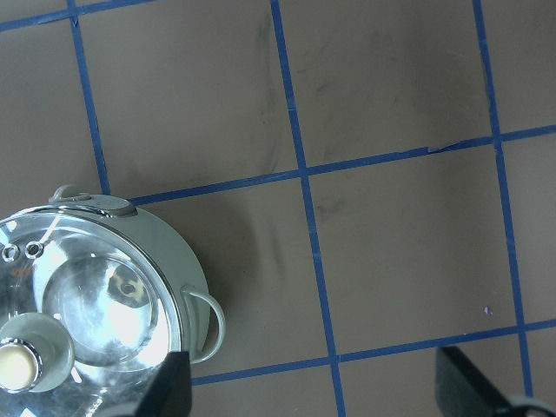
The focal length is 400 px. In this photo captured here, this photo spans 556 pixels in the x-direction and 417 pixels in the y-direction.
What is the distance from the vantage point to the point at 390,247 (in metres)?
0.49

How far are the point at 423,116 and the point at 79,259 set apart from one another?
1.338ft

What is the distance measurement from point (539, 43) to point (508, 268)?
270 mm

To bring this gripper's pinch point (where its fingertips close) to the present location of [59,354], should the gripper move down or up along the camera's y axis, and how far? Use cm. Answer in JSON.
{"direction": "down", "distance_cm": 6.2}

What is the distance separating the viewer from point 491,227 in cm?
48.7

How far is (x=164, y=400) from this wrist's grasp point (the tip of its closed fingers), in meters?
0.07

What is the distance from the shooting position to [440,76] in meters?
0.48

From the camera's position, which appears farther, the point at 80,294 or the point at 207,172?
the point at 207,172

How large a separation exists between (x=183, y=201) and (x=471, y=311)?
1.242 ft

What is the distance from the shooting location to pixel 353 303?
1.626 ft

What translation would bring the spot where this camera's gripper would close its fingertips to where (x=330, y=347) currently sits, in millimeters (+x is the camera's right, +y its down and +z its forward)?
(48, 116, 340)

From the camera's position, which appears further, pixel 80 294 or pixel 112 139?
pixel 112 139

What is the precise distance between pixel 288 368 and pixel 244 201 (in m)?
0.22

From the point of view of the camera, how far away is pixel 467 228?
1.598 ft

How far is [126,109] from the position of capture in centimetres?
48.5

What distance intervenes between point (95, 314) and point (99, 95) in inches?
10.21

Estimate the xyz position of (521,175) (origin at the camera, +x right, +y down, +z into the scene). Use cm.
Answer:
(28.7, -3.7, 48.2)

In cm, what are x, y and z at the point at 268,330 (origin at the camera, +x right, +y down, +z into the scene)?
(-1.8, 15.5, 50.0)

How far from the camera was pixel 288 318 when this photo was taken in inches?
19.61

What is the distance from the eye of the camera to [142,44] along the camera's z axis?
0.48 m

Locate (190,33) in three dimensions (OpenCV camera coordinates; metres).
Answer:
(-0.110, -0.205, 0.477)

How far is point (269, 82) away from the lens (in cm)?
48.0

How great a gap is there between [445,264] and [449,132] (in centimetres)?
16.0

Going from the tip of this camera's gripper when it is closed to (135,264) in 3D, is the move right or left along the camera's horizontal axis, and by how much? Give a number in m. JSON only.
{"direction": "left", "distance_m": 0.145}

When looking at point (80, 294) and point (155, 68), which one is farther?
point (155, 68)
